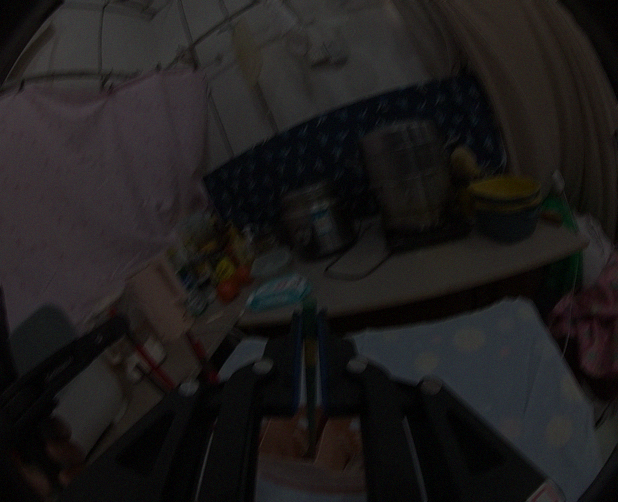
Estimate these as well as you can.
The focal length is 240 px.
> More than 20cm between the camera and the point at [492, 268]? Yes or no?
Yes.
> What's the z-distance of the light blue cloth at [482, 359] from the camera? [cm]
About 29.5cm.
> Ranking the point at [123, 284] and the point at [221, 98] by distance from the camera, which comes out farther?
The point at [221, 98].
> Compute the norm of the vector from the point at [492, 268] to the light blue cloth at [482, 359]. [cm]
About 25.7cm.
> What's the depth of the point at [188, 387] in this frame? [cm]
About 6.3cm.
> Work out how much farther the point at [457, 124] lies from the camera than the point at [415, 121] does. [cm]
About 18.6cm.
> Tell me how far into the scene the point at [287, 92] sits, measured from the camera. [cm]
About 96.7cm.
